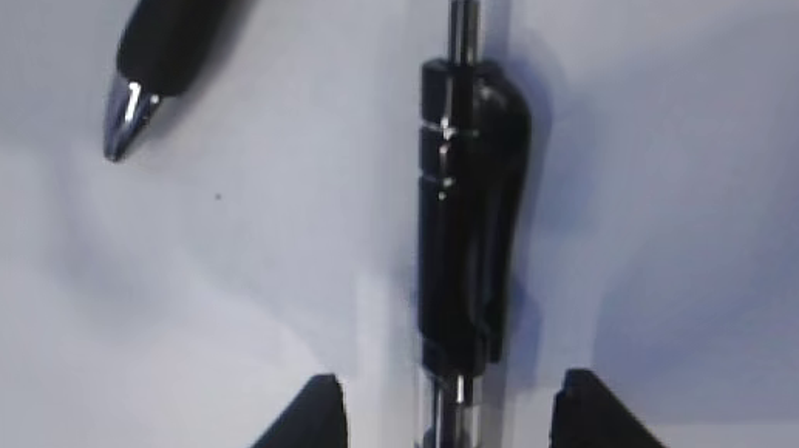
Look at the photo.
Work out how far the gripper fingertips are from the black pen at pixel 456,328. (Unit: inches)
Distance is 0.5 in.
